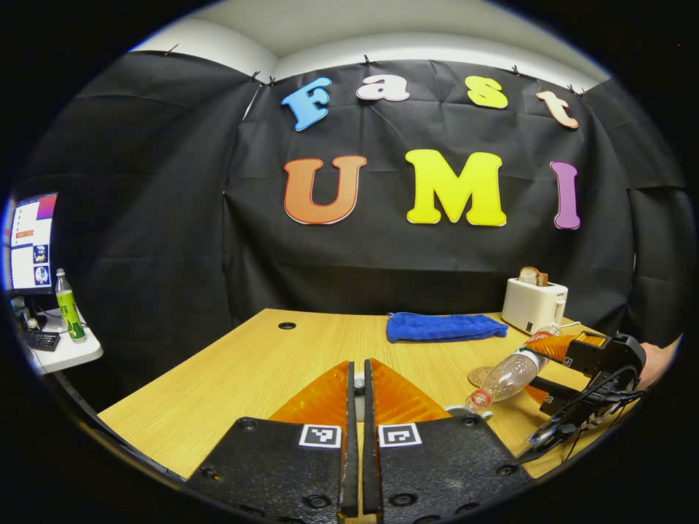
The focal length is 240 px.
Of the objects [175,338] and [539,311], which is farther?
[175,338]

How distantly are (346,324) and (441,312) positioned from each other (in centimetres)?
32.1

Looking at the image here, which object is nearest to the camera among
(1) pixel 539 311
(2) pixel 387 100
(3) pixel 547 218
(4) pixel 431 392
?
(4) pixel 431 392

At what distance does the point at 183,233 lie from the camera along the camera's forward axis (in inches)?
25.98

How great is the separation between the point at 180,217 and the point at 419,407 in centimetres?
87.5

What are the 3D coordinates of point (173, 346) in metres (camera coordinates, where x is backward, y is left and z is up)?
(-0.590, 0.622, -0.330)

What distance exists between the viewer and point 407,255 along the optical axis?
0.72 meters

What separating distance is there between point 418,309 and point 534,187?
2.149ft

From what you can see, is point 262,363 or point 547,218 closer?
point 262,363

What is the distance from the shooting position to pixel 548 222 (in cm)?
58.1

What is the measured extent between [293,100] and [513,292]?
1263 millimetres

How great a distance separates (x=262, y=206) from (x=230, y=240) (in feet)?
0.65

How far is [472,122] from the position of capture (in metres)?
0.65

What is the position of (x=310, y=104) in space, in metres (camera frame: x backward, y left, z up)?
(-0.804, 0.183, 0.800)

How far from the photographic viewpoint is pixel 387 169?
2.397ft

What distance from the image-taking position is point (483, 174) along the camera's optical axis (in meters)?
0.65

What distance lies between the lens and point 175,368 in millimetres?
306

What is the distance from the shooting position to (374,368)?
0.431ft

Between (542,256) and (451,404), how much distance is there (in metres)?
0.67

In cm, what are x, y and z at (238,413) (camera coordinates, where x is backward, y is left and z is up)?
(-23.8, 16.4, -24.6)

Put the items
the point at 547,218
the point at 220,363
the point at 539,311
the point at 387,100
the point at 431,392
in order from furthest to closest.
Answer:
the point at 387,100, the point at 547,218, the point at 539,311, the point at 220,363, the point at 431,392

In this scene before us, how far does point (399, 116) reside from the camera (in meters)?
0.72

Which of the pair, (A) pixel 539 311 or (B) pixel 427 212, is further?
(B) pixel 427 212
